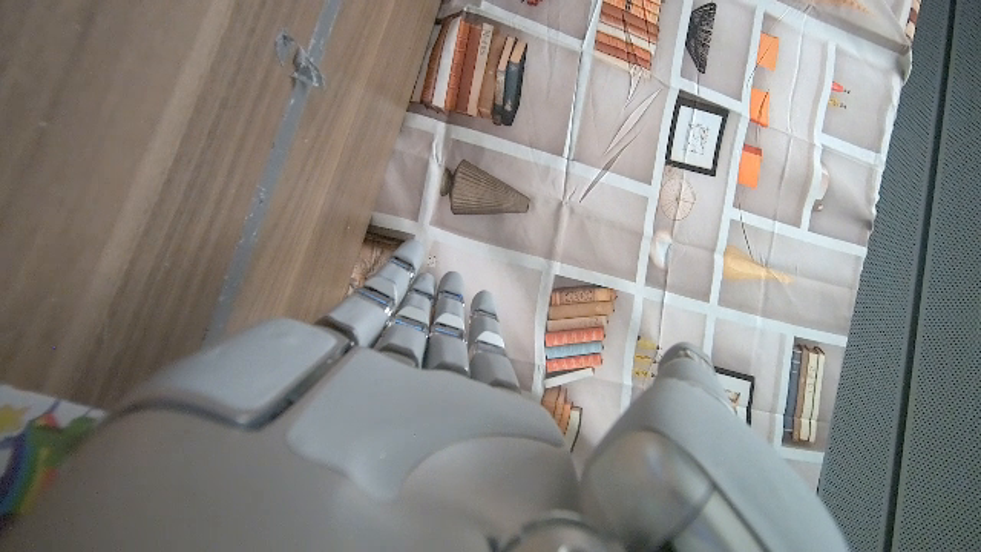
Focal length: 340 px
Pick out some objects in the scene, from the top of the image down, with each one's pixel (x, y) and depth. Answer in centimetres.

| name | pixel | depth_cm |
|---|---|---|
| bookshelf print fabric backdrop | [719, 175] | 58.1 |
| brown wooden panel | [316, 223] | 31.4 |

